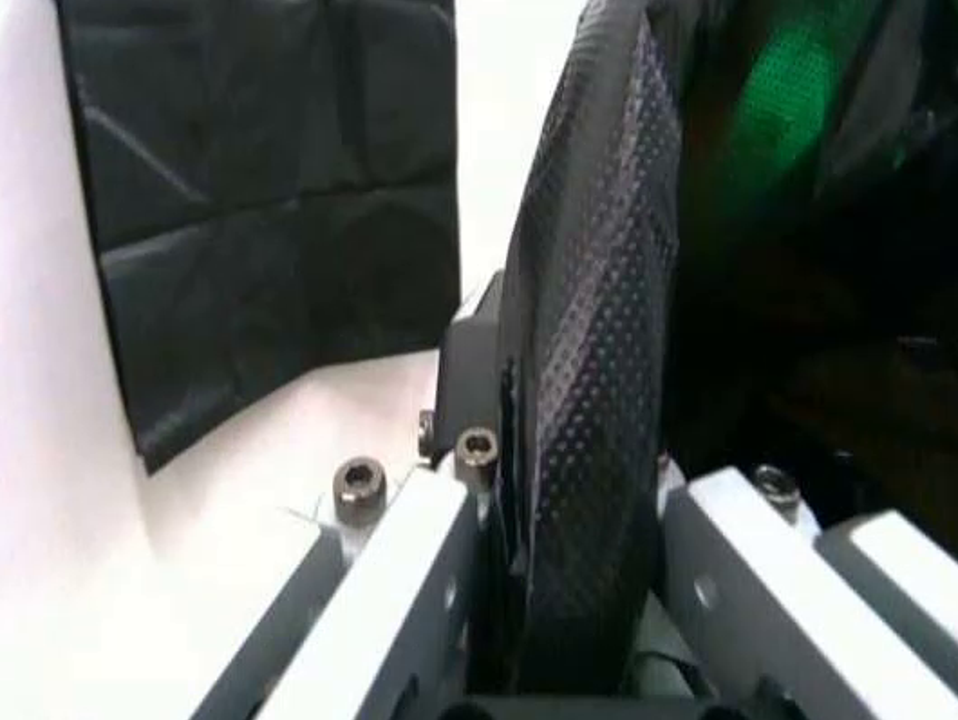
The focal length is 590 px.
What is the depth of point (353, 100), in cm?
46.6
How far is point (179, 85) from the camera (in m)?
0.375
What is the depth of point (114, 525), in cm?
41.3
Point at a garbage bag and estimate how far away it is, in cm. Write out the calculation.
Pixel: (257, 15)
Endpoints: (84, 177), (454, 100)
Span in pixels = √((454 - 84)² + (177 - 100)²) = 378 px
Physical span ≈ 28.6 cm
Distance = focal length · physical span / span in pixels = 590 · 28.6 / 378 = 44.6 cm
